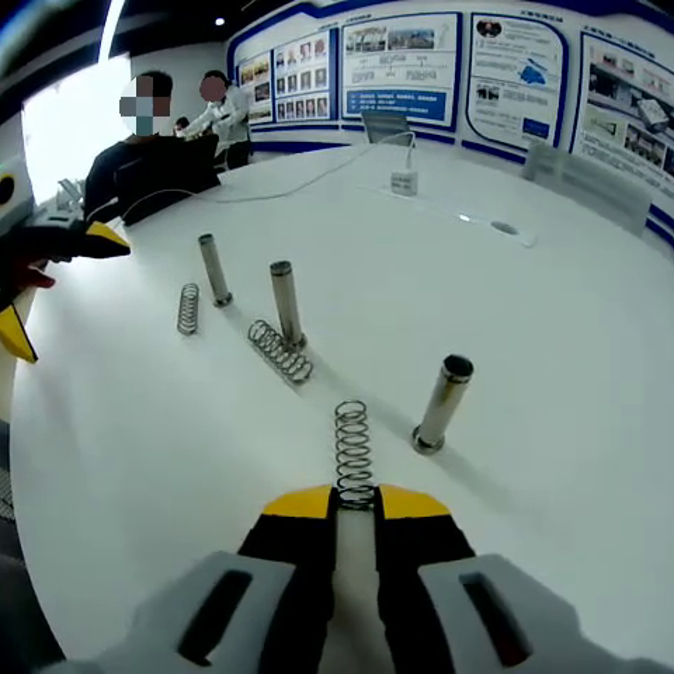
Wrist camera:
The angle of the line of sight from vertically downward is 46°.
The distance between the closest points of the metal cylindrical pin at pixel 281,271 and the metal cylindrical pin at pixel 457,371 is 0.086 meters.
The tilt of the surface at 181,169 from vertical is 11°.
